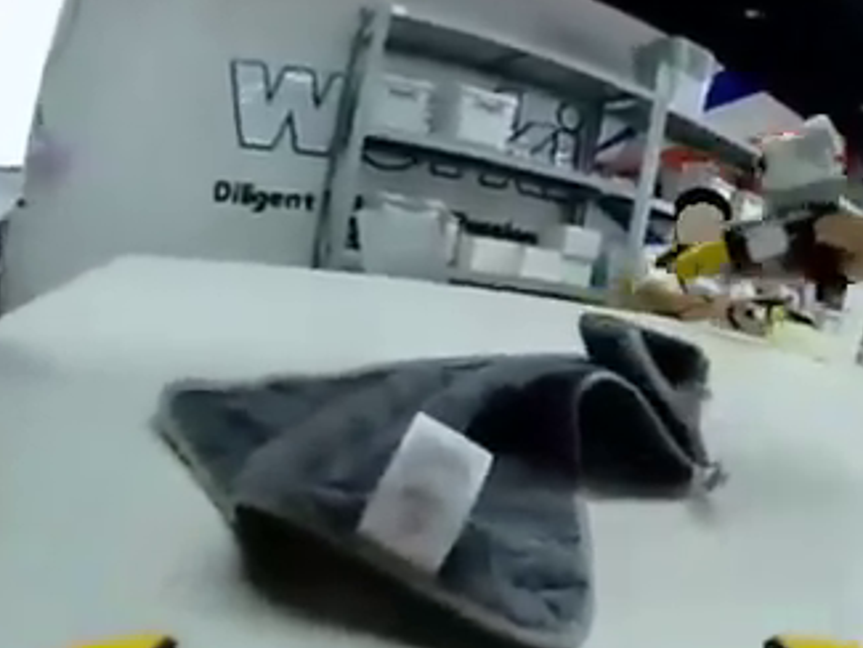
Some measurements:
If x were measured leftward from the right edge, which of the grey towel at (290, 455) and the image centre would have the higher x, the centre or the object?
the object
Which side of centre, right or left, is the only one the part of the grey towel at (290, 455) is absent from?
right
